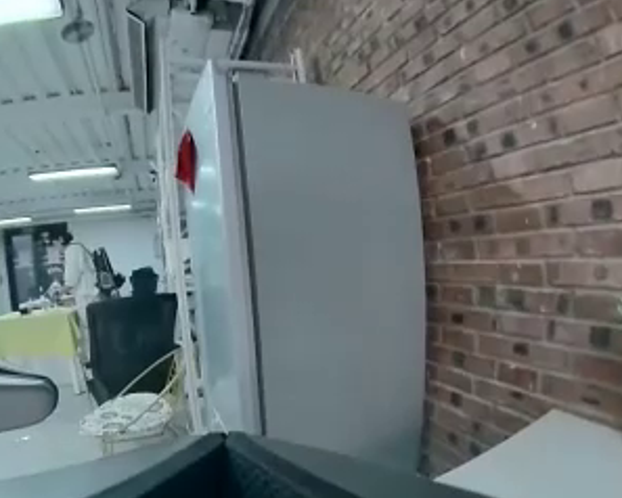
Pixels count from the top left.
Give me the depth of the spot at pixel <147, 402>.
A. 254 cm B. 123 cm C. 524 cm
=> B
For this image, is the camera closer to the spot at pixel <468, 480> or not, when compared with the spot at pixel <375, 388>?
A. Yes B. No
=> A
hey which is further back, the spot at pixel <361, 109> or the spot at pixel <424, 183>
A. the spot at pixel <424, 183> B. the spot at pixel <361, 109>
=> A
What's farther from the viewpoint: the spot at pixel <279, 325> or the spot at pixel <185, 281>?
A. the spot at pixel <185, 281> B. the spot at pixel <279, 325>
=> A
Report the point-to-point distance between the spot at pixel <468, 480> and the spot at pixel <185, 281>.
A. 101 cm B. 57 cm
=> A
